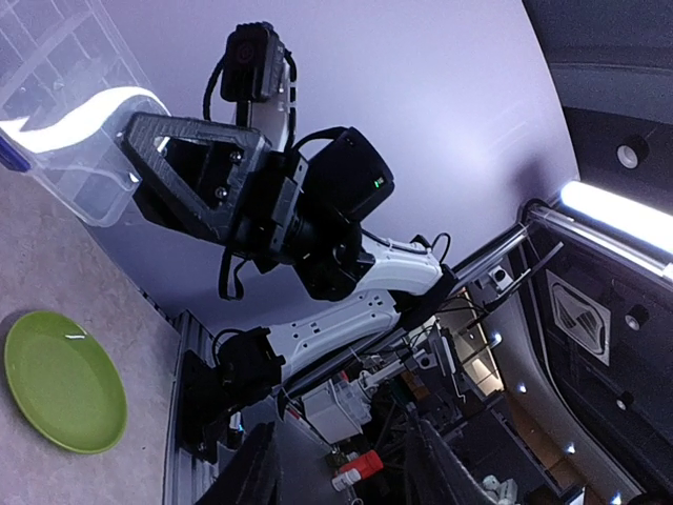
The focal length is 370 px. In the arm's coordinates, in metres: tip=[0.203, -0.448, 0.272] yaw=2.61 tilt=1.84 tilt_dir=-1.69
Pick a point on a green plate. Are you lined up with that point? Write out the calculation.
Green plate: at (66, 386)
Spot straight below the gripper: below the image
Offset right in the image ≈ -0.097 m
Offset up in the image ≈ 0.185 m
Image right, in the arm's axes = (cos(yaw), sin(yaw)) = (cos(2.61), sin(2.61)) = (-0.862, 0.507)
Image up, in the arm's axes = (-sin(yaw), cos(yaw)) = (-0.507, -0.862)
Move = offset right × image right + offset up × image up = -0.097 × (-0.862, 0.507) + 0.185 × (-0.507, -0.862) = (-0.010, -0.209) m
Target = tip + move = (0.203, -0.448) + (-0.010, -0.209) = (0.193, -0.657) m
Length of the move = √((-0.010)² + (-0.209)²) = 0.209 m
Lined up (within 0.02 m)? 0.209 ≥ 0.02, so no
